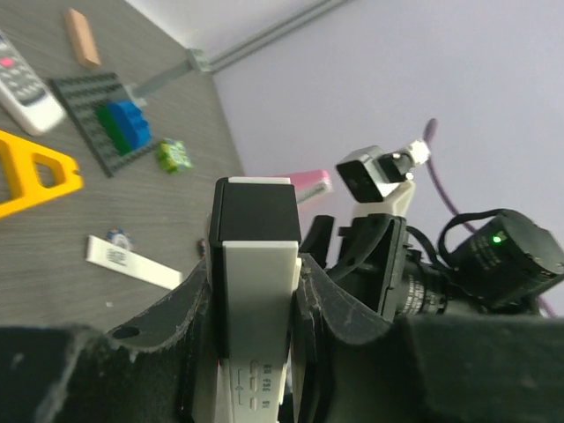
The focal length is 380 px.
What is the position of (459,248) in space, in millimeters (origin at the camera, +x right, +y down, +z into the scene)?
(140, 29, 305)

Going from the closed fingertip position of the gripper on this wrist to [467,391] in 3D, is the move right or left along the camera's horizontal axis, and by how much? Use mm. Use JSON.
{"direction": "right", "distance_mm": 24}

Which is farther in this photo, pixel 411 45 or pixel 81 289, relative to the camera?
pixel 411 45

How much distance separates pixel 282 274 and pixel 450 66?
34.63 inches

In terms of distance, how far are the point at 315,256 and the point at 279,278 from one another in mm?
225

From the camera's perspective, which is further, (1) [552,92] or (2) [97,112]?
(1) [552,92]

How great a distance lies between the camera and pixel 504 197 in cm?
78.4

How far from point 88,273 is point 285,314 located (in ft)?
1.11

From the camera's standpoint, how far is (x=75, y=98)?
438 millimetres

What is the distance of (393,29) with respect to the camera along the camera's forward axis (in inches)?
34.10

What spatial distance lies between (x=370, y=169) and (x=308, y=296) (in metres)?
0.21

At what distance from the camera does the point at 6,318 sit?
0.29 metres

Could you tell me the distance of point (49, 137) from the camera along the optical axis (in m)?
0.39

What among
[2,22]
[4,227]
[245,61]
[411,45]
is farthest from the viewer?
[245,61]

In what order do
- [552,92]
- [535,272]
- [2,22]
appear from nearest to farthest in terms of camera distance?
[535,272] → [2,22] → [552,92]

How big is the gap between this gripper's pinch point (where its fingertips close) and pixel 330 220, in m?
0.19

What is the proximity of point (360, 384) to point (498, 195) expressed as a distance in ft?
2.81

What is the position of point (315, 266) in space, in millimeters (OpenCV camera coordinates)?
(11, 18, 125)

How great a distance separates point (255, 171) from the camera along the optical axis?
3.098 feet

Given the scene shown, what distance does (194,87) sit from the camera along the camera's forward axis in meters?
0.81

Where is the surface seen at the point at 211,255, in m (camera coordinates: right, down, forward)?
(-0.017, 0.011, 0.091)

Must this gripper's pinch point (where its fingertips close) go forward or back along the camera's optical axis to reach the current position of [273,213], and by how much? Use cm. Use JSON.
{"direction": "back", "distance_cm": 5.1}

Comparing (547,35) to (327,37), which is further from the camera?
(327,37)

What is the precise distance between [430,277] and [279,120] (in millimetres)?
700

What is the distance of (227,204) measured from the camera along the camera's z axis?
10.0 cm

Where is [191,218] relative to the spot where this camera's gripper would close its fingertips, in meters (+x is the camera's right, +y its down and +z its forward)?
(-0.137, -0.007, 0.457)

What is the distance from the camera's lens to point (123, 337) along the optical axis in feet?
0.22
